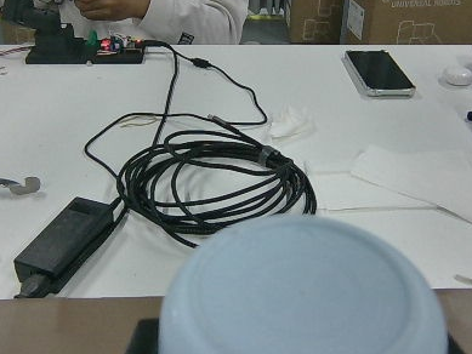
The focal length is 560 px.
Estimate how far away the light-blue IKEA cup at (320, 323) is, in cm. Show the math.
Real span ≈ 5.7 cm
Opposite edges: (159, 323), (444, 323)
Apparent span = 444 - 159 = 285 px
Distance from the camera = focal length × real span / apparent span = 560 × 5.7 / 285 = 11.2 cm
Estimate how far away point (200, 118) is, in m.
0.82
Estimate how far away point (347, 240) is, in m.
0.13
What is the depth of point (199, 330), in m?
0.11
